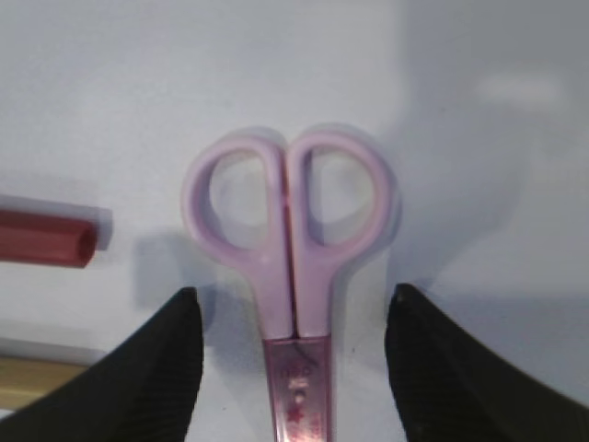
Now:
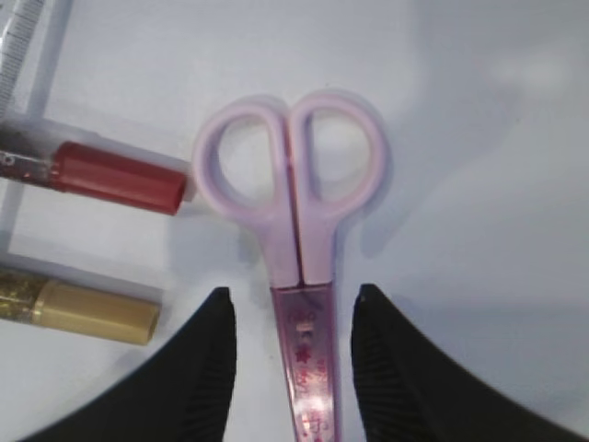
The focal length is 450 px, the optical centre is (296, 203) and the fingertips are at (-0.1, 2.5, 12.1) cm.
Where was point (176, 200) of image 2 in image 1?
[80, 251]
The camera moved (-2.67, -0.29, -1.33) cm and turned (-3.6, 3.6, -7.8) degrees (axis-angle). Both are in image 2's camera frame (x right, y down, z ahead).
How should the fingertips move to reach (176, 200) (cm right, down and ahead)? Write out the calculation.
Same point in image 1: (80, 251)
Lens distortion: small
Without the rotation = (80, 251) rotated by (3.6, -3.6, 7.8) degrees = (42, 191)
Disparity in x = 42 - 176 = -134 px
Pixels from centre = 42 - 296 = -254 px
Depth = (focal length * move right - pixels from centre * move ahead) / disparity = (450 * (-2.67) - (-254) * (-1.33)) / (-134) = (-1201.5 - 337.82) / (-134) = -1539.32 / (-134) = 11.5 cm
Right of the camera = (x - centre x) * depth / focal length = (176 - 296) * 11.5 / 450 = -3.1 cm
Down from the camera = (y - centre y) * depth / focal length = (200 - 203) * 11.5 / 450 = -0.1 cm
Offset = (right, down, depth) - fingertips = (-3.1, -0.1, 11.5) - (-0.1, 2.5, 12.1) = (-3.0, -2.6, -0.6) cm
Is that point where the fingertips would close? no
